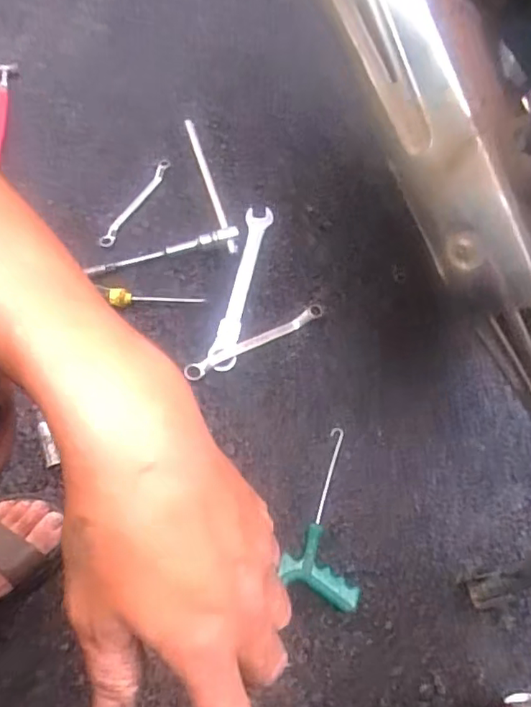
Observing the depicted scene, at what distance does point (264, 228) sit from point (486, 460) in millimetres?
398

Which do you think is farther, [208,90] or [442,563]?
[208,90]

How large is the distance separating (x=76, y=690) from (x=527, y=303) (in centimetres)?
54.8

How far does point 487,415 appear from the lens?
663 millimetres

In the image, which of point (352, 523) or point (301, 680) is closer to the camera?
point (301, 680)

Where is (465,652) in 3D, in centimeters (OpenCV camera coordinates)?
(20.1, 30.1, 57.8)

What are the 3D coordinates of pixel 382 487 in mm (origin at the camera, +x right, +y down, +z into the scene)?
(132, 151, 645)

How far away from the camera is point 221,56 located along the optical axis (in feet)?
2.623

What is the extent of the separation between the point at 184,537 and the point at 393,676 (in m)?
0.472

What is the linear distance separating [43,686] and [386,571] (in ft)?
1.200

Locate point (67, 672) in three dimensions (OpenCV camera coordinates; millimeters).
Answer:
(-199, 320, 567)

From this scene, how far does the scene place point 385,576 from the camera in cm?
60.5

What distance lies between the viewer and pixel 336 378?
69.3 centimetres

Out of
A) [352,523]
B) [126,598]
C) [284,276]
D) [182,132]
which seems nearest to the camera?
[126,598]

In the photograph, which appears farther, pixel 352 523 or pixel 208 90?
pixel 208 90

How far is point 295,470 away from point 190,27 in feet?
2.163

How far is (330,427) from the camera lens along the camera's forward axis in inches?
26.42

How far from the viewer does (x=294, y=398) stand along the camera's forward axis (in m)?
0.681

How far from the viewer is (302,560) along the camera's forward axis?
1.965ft

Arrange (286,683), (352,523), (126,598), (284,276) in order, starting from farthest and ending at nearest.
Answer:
(284,276) → (352,523) → (286,683) → (126,598)

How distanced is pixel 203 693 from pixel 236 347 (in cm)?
49.1

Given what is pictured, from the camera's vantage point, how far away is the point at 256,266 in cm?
72.3

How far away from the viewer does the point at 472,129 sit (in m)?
0.374
